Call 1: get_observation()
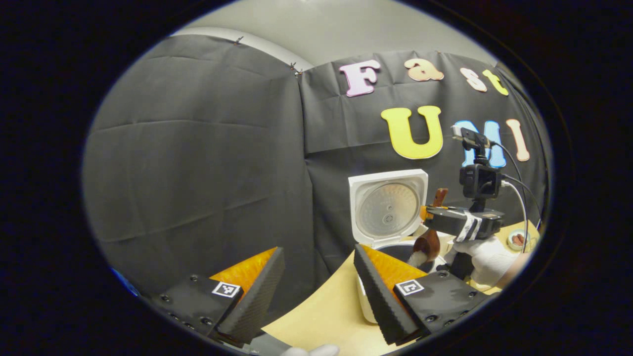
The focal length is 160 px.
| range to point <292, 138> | 966 millimeters |
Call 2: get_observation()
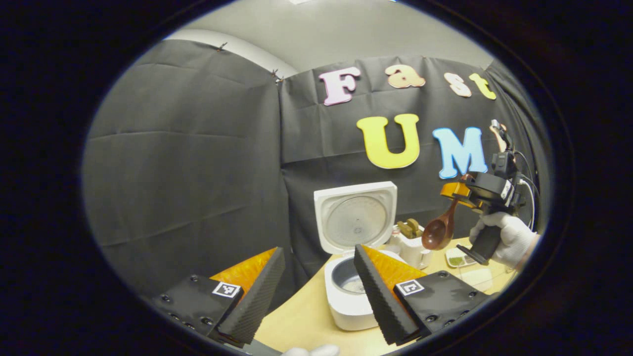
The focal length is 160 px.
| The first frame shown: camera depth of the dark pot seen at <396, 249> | 442 millimeters |
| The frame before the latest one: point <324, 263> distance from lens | 1058 millimeters |
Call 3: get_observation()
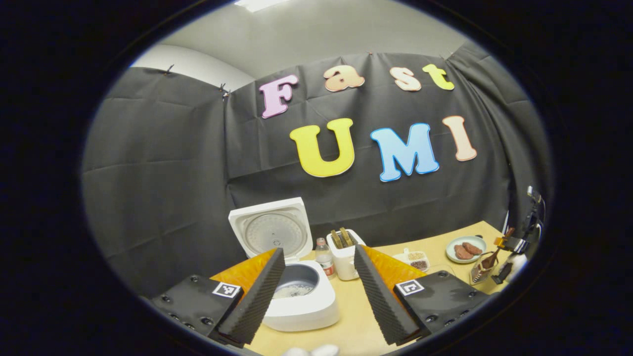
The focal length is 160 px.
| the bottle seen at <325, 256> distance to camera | 552 millimeters |
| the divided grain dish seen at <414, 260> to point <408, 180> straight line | 463 millimeters |
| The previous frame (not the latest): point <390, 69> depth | 733 millimeters |
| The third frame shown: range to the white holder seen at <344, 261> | 495 millimeters |
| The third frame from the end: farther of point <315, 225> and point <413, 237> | point <315, 225> |
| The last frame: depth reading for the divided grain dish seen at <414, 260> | 476 millimeters |
